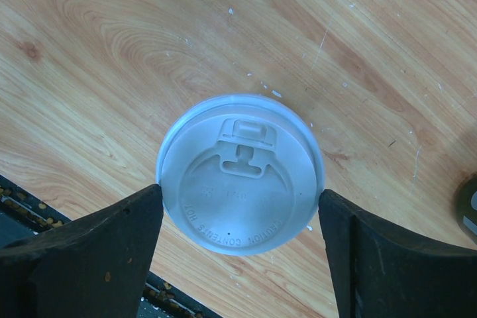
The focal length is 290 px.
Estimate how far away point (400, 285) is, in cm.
6.6
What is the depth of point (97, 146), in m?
0.25
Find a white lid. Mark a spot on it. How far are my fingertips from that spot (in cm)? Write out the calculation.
Where the fingertips would meet: pixel (240, 191), depth ≈ 14.9 cm
White lid: pixel (241, 168), depth ≈ 13.7 cm
Ahead = object depth − fingertip depth = 13.7 − 14.9 = -1.2 cm
Right of the fingertips ≈ 0.1 cm
Down from the fingertips ≈ -1.3 cm
Total distance = √(ahead² + right² + down²) = √((-1.2)² + 0.1² + (-1.3)²) = 1.8 cm
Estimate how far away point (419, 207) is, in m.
0.25
